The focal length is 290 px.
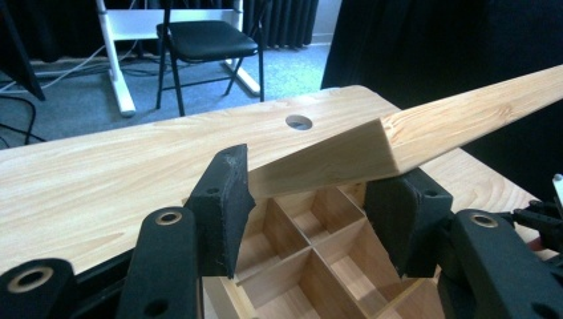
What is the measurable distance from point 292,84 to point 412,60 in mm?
774

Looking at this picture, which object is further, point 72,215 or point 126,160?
point 126,160

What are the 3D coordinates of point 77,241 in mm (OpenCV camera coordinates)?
(-209, 83, 292)

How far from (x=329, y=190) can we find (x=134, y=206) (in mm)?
226

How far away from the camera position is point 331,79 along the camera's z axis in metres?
1.449

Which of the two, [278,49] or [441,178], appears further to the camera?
[278,49]

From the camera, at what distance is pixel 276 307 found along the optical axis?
26.6 centimetres

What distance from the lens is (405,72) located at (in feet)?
4.790

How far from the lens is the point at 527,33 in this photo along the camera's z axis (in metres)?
1.015

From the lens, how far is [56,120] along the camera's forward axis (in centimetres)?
133.1

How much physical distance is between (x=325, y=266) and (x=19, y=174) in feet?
1.234

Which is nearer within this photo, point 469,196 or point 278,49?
point 469,196

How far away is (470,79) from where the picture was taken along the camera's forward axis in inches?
47.38

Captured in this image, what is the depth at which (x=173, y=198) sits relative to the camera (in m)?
0.351

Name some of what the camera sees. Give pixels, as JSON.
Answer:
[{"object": "lid", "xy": [425, 136]}]

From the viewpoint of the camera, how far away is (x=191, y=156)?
414 millimetres

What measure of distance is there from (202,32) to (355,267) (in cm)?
123.3

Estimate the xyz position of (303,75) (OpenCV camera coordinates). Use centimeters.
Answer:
(15.6, -60.8, 207.0)
